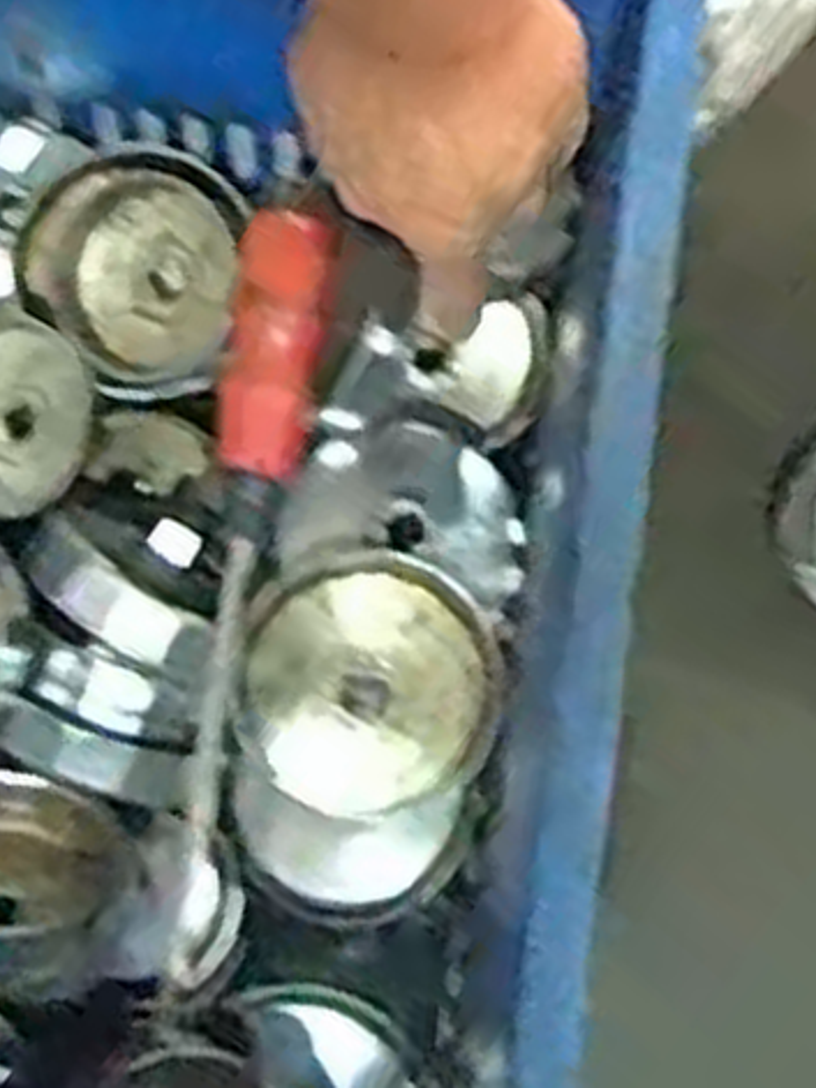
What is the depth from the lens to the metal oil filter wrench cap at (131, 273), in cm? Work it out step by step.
Edges: (142, 149), (142, 396)
Real size across the line of sight ≈ 9.9 cm
Apparent size = 396 − 149 = 247 px
Focal length ≈ 1810 px
Depth = focal length × real size ÷ apparent size = 1810 × 9.9 ÷ 247 = 72.5 cm
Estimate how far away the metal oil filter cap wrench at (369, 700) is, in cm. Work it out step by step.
Edges: (363, 551), (363, 818)
Real size across the line of sight ≈ 9.7 cm
Apparent size = 818 − 551 = 267 px
Depth = focal length × real size ÷ apparent size = 1810 × 9.7 ÷ 267 = 65.8 cm
